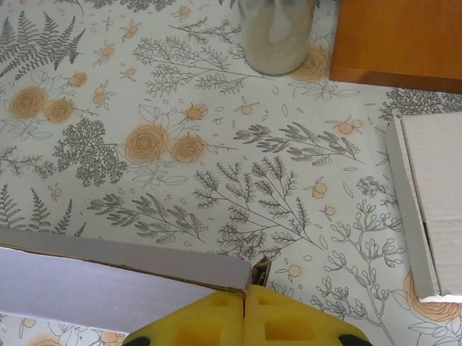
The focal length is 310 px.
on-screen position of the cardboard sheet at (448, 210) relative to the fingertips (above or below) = Above.
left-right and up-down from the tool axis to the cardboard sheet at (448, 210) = Right by 13.9 centimeters, down by 2.8 centimeters.
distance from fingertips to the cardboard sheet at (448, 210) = 17.6 centimeters.
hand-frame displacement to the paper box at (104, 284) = Left by 4.4 centimeters, up by 0.2 centimeters, forward by 0.6 centimeters.
